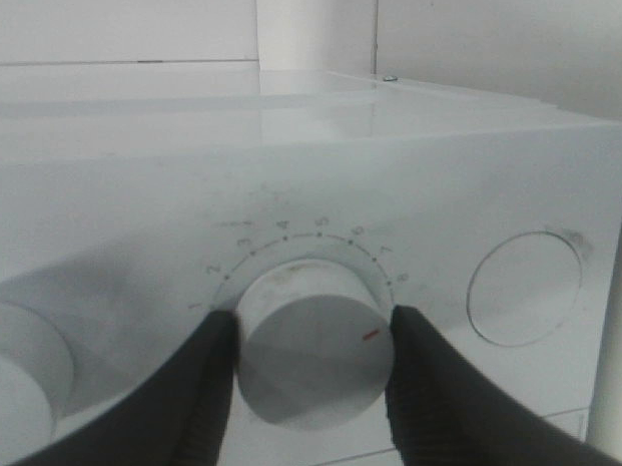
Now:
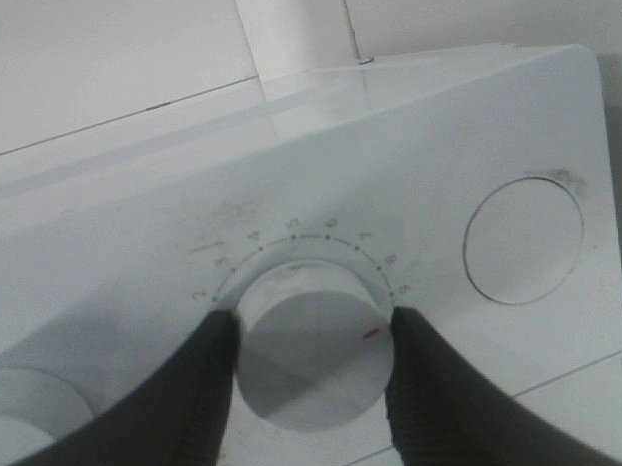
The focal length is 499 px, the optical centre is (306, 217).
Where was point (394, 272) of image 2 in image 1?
[402, 291]
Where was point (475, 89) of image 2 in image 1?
[522, 137]
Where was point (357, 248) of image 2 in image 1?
[374, 260]
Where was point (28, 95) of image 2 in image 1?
[18, 16]
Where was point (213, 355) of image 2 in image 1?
on the gripper
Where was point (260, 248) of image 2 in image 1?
[285, 237]
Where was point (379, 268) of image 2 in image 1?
[389, 284]
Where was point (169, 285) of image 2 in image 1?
[186, 253]
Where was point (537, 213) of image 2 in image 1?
[544, 267]
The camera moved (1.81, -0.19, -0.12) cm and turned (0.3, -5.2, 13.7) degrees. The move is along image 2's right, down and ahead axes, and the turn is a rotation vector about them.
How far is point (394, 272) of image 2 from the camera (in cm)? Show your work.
Same point in image 1: (402, 291)
Lens distortion: small
Without the rotation = (402, 291) rotated by (-0.3, 5.2, -13.7) degrees = (465, 264)
Parallax in x = 465 - 394 = 71 px
Pixels from centre = 465 - 306 = 159 px
Depth = (focal length * move right - pixels from centre * move ahead) / parallax = (499 * 1.81 - 159 * (-0.12)) / 71 = (903.19 - (-19.08)) / 71 = 922.27 / 71 = 13.0 cm
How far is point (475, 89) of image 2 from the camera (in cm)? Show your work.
Same point in image 1: (522, 137)
Lens distortion: small
Without the rotation = (522, 137) rotated by (-0.3, 5.2, -13.7) degrees = (551, 80)
Parallax in x = 551 - 475 = 76 px
Pixels from centre = 551 - 306 = 245 px
Depth = (focal length * move right - pixels from centre * move ahead) / parallax = (499 * 1.81 - 245 * (-0.12)) / 76 = (903.19 - (-29.4)) / 76 = 932.59 / 76 = 12.3 cm
